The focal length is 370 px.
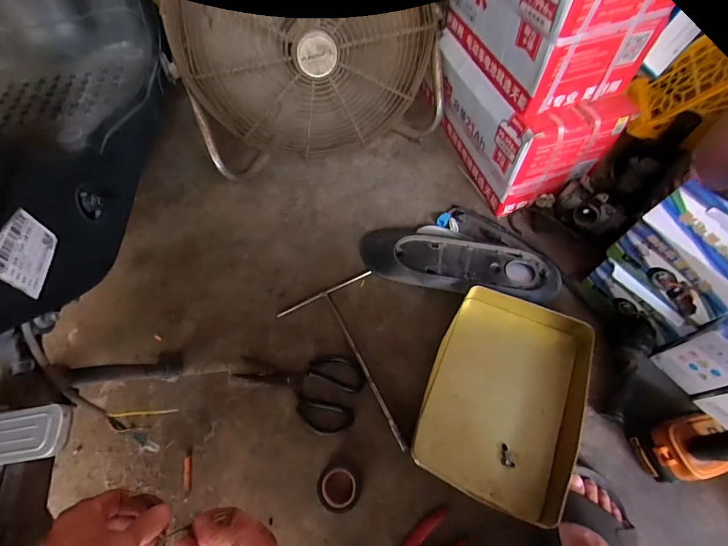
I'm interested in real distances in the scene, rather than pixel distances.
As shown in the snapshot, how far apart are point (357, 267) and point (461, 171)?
13.15 inches

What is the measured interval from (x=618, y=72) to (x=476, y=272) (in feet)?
1.30

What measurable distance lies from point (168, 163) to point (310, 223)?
0.44 m

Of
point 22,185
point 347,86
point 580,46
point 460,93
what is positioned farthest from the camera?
point 460,93

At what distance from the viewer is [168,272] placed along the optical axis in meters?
0.75

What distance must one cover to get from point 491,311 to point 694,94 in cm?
47.5

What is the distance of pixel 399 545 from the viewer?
1.721 feet

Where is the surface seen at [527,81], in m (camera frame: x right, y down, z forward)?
(0.264, -0.308, 0.593)

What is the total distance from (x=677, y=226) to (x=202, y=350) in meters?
0.77

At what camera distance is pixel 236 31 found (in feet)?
1.90

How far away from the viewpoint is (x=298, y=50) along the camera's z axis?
61.3 centimetres

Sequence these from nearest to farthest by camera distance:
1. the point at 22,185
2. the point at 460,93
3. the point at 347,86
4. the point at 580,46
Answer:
the point at 22,185
the point at 580,46
the point at 347,86
the point at 460,93

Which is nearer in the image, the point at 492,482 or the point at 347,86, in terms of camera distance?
the point at 492,482

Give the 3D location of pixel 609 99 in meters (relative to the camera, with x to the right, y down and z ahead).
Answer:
(0.427, -0.302, 0.643)

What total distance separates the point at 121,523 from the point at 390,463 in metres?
0.35

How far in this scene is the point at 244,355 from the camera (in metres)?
0.66

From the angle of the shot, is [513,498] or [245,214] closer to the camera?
[513,498]

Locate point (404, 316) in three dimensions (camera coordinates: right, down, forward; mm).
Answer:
(75, 82, 693)

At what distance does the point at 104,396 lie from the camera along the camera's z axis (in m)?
0.64

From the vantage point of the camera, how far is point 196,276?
74.0cm

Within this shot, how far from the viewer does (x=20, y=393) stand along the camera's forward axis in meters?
0.37

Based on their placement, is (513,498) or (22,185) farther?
(513,498)

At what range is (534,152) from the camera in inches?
24.97
